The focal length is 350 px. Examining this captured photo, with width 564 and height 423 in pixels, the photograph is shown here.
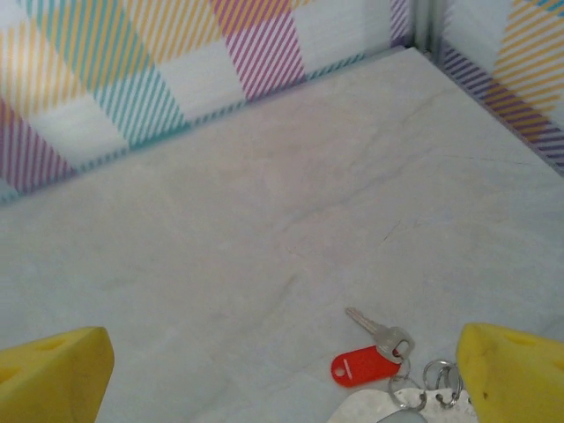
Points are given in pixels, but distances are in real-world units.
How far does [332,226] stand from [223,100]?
0.258 meters

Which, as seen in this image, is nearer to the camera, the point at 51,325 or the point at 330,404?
the point at 330,404

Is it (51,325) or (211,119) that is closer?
(51,325)

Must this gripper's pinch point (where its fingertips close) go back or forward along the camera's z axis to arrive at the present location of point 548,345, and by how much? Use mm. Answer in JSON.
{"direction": "back", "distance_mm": 19}

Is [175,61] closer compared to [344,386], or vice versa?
[344,386]

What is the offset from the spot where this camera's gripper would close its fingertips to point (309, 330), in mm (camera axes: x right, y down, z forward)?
(23, 56, 175)

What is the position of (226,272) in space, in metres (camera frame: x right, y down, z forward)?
(-0.047, 0.055, 0.315)

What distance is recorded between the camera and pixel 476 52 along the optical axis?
0.409m

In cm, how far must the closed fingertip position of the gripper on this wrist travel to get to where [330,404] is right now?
17.5

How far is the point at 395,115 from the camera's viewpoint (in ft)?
1.249

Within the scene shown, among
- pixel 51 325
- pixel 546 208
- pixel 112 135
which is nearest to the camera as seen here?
pixel 546 208

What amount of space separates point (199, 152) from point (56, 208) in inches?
7.57

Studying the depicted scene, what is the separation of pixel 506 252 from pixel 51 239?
457 millimetres

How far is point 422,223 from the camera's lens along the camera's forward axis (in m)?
0.297

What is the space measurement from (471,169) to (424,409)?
210mm

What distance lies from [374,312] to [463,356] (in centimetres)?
18.0

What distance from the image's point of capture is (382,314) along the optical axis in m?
0.262

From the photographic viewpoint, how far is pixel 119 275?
343mm

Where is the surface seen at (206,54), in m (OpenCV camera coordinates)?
(-0.087, -0.193, 0.420)

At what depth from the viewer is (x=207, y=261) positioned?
32.7 cm

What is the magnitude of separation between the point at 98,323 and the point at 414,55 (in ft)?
1.531

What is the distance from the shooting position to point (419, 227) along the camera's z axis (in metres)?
0.296

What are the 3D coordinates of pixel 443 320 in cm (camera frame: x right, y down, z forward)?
(12.0, 7.8, 24.9)

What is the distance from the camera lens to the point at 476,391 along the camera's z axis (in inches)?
3.36

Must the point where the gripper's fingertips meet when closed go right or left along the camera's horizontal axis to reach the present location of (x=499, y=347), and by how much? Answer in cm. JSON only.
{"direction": "right", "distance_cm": 4.8}

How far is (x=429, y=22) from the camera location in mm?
445

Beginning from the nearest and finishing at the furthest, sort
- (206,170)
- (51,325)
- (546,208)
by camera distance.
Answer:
(546,208) → (51,325) → (206,170)
